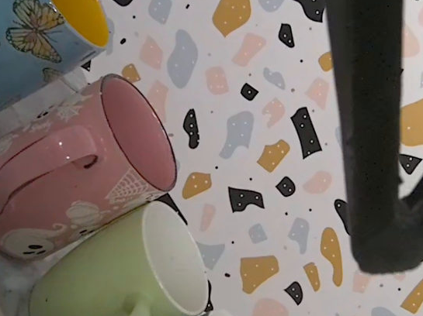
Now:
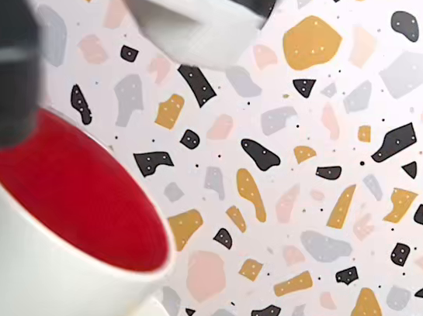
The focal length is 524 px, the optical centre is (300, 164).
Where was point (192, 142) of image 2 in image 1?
[287, 190]
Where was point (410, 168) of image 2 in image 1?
out of view
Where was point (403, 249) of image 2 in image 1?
out of view
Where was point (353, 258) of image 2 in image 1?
out of view
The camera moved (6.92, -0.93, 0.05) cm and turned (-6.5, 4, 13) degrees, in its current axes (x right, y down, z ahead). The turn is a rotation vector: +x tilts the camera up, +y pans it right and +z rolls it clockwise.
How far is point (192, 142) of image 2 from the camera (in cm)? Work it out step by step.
Match in image 1: (287, 190)
Lens distortion: small
Corrected for the turn = (287, 190) rotated by (6.5, -4, -13) degrees = (250, 137)
Shift in x = 250 − 192 = 58 px
Pixels from centre = 250 − 300 = -50 px
Depth = (focal length × move right − pixels from centre × move ahead) / shift = (524 × 6.92 − (-50) × 0.05) / 58 = (3626.08 − (-2.5)) / 58 = 3628.58 / 58 = 62.6 cm
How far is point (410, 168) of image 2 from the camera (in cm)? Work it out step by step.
Match in image 1: out of view, so can't triangulate
Estimated depth ≈ 63.4 cm
